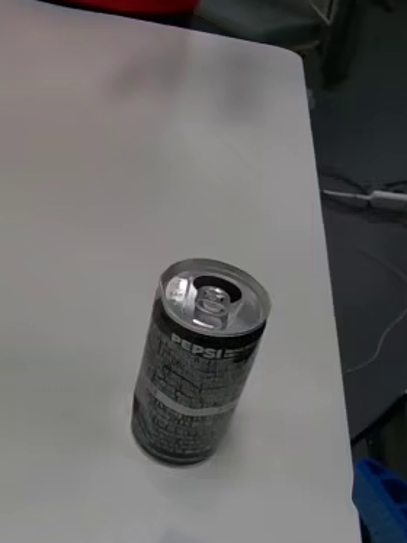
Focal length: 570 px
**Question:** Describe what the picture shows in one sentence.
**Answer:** A dark Pepsi can stands on a white tabletop, with cables and a blue object visible beyond the table's right edge.

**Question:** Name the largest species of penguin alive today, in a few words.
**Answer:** The emperor penguin

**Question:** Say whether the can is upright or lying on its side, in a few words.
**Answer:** Standing upright

**Question:** distance between the can at <198, 370> and pixel <29, 481> (millimeters)?
**Answer:** I get 108 millimeters.

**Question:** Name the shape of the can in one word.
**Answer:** Cylinder

**Question:** What is the depth value of pixel <37, 127> (millimeters)?
**Answer:** Approximately 584 millimeters.

**Question:** I need to know: is pixel <29, 481> over 400 millimeters from the camera? True or false?
**Answer:** False.

